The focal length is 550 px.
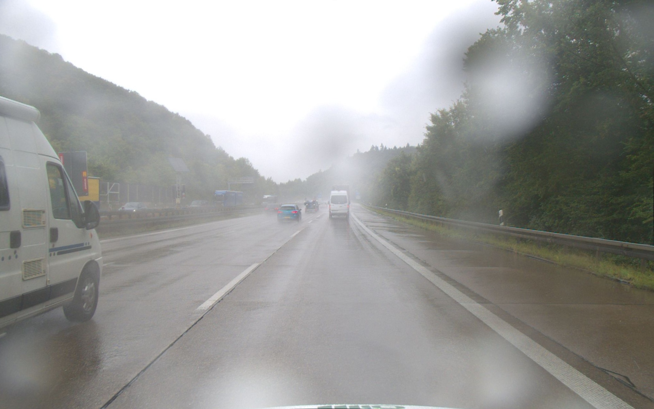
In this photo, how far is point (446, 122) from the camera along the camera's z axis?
47669 millimetres

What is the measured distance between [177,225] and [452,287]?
28.9 meters

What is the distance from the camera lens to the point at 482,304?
27.1ft

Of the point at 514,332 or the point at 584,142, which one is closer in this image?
the point at 514,332

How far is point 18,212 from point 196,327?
7.66ft

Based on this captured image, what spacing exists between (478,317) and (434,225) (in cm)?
2686

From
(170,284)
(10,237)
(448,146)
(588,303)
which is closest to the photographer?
(10,237)

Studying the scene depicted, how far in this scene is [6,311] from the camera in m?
5.13

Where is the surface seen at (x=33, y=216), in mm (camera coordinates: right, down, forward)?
(-3092, 149, 5693)

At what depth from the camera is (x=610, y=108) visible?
20227 mm

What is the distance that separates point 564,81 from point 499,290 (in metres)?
16.8

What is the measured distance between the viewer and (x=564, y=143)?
22.7 m

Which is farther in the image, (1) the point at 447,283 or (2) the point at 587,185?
(2) the point at 587,185

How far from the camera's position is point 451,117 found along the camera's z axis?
48084 mm

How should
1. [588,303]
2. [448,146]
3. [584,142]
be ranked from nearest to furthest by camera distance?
1. [588,303]
2. [584,142]
3. [448,146]

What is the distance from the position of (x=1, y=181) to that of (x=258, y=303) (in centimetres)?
400

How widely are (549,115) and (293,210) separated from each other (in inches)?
862

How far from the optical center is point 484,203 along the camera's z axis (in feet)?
117

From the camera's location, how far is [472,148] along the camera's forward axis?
3717 cm

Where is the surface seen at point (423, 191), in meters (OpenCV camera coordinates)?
(10.87, -1.08, 65.40)

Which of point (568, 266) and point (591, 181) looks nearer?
point (568, 266)

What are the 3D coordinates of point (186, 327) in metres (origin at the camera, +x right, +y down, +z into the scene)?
(-1.73, 1.43, 6.55)

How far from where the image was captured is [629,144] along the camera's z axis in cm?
1760
